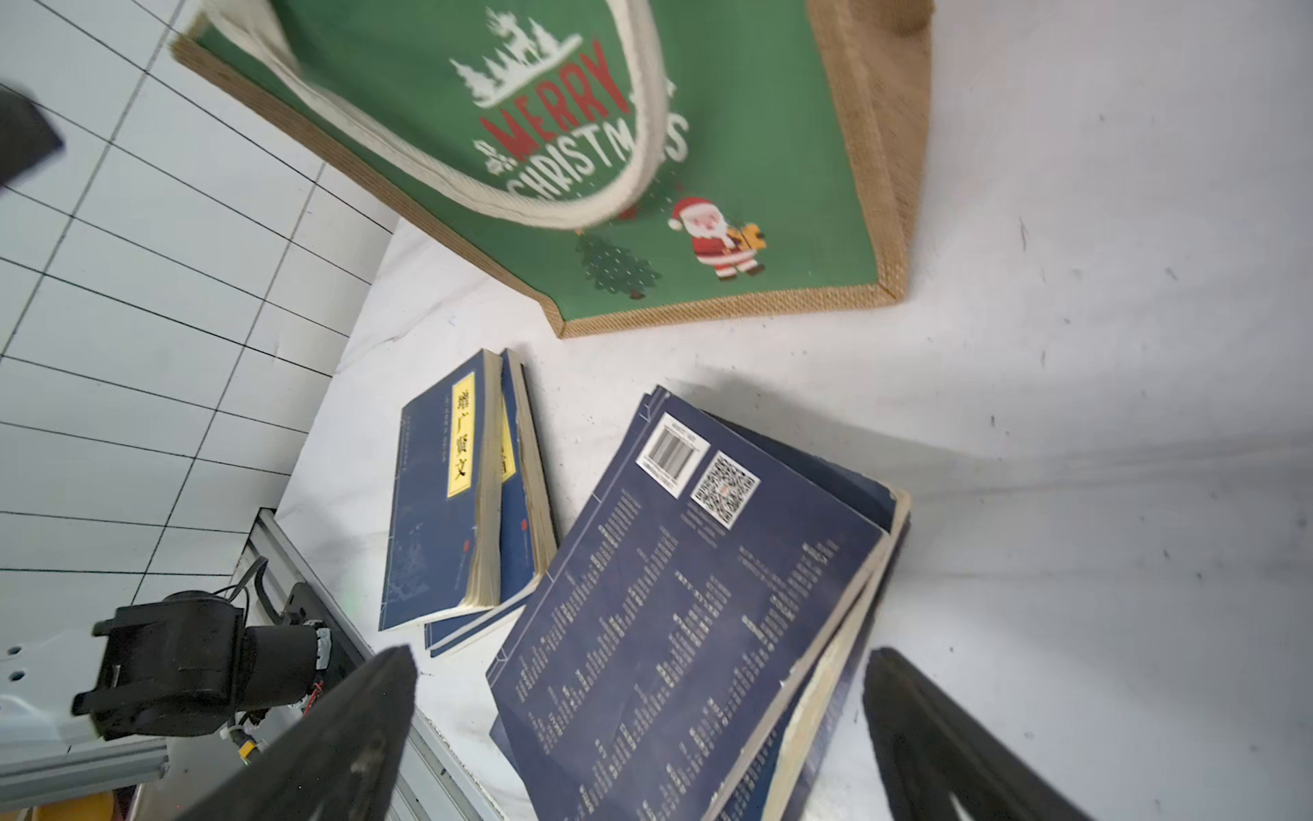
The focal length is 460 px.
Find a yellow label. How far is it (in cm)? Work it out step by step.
Pixel: (462, 391)
Edges: (460, 492), (464, 377)
Apparent span = √((464 − 460)² + (492 − 377)²) = 115 px
Actual span ≈ 9.0 cm
Distance = focal length × actual span / apparent span = 460 × 9.0 / 115 = 36.0 cm
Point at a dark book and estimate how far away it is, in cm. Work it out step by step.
Pixel: (444, 549)
Edges: (439, 618), (442, 380)
Apparent span = √((442 − 439)² + (618 − 380)²) = 238 px
Actual span ≈ 18.4 cm
Distance = focal length × actual span / apparent span = 460 × 18.4 / 238 = 35.6 cm
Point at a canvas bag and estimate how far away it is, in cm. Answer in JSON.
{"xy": [485, 109], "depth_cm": 20.2}
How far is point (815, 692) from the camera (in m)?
0.176
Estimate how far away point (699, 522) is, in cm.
21.0
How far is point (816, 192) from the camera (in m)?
0.198
